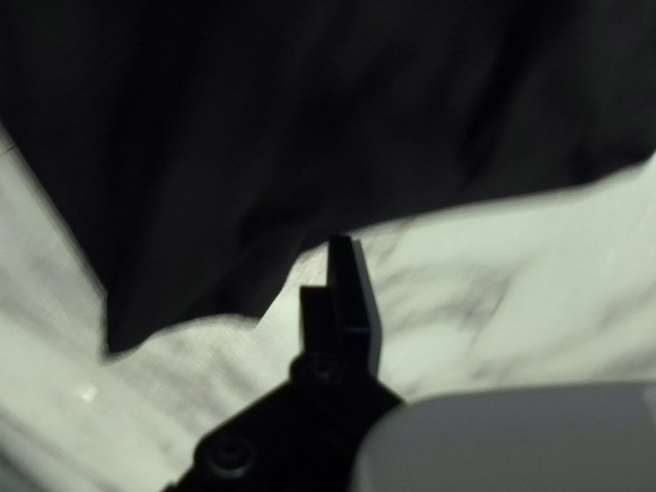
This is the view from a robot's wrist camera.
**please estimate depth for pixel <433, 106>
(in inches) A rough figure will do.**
10

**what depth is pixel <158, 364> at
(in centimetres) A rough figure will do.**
35

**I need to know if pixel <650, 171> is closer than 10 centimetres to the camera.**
no

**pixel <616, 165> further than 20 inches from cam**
no

